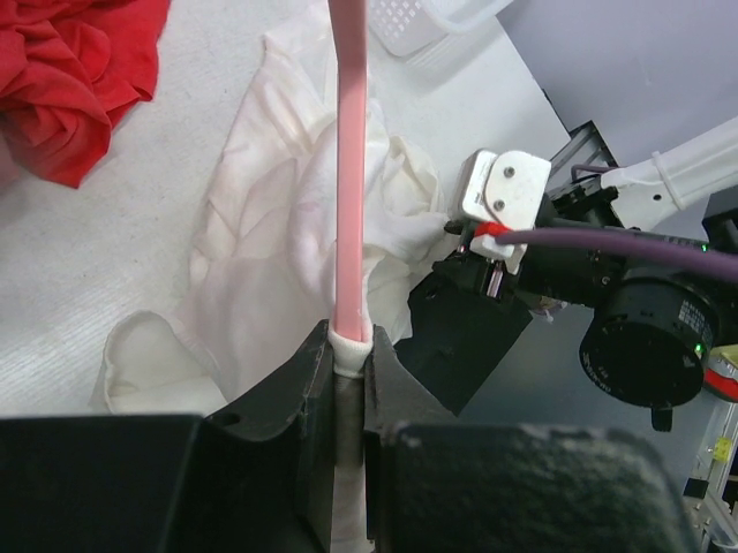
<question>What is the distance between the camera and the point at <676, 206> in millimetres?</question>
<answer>410 millimetres</answer>
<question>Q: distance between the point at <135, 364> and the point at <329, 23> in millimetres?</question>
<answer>400 millimetres</answer>
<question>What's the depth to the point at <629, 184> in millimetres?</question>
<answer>422 millimetres</answer>
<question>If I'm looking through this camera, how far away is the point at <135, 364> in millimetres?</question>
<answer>346 millimetres</answer>
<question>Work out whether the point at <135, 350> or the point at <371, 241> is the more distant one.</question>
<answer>the point at <371, 241></answer>
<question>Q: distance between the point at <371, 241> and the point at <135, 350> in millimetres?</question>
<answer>212 millimetres</answer>
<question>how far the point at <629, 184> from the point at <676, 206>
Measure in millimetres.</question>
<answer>45 millimetres</answer>
